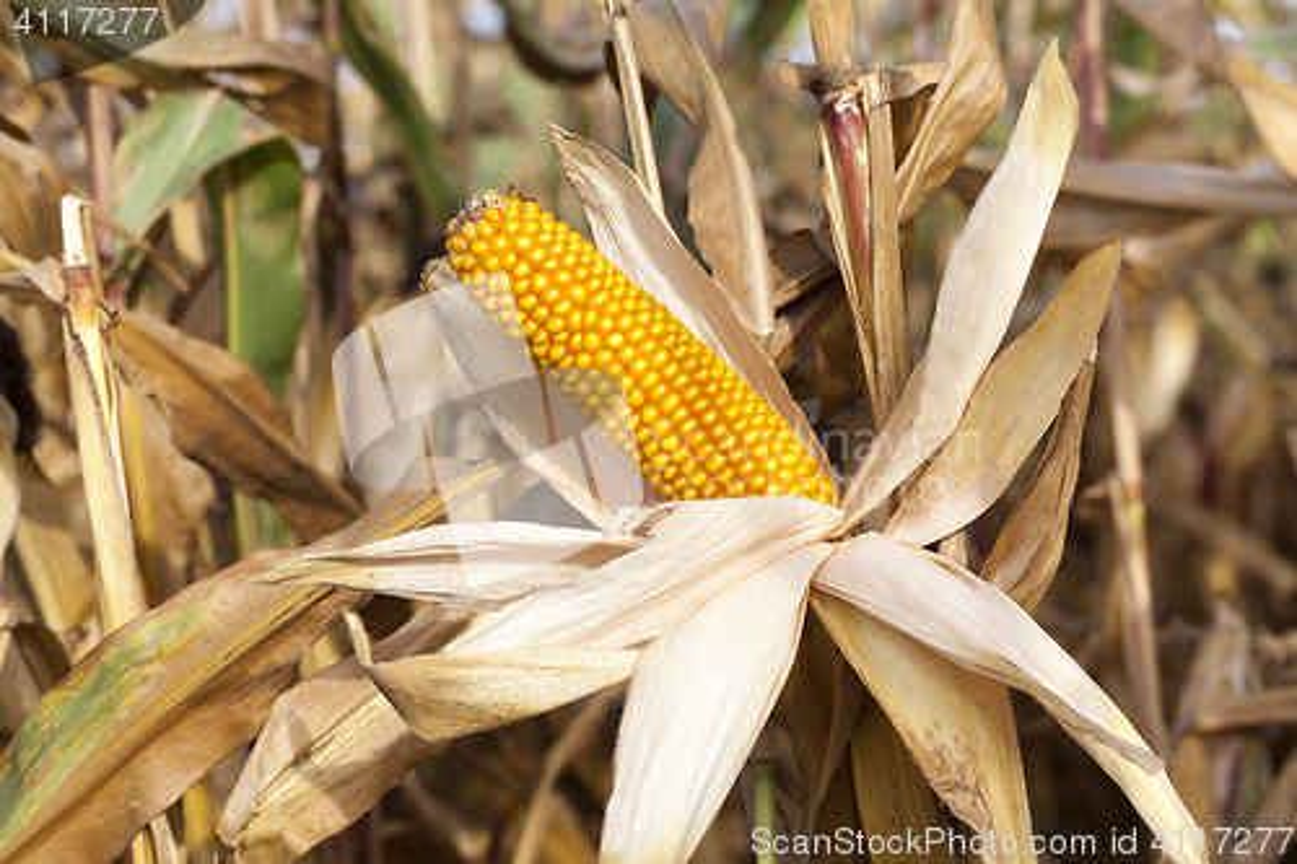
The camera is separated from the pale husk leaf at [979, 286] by 40.9 cm.
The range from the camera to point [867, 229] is 43.0 cm.
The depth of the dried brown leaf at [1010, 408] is 40.0 cm.
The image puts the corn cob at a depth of 40.1 cm.
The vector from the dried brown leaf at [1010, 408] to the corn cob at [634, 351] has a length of 12.9 cm.
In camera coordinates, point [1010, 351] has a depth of 39.1 cm.
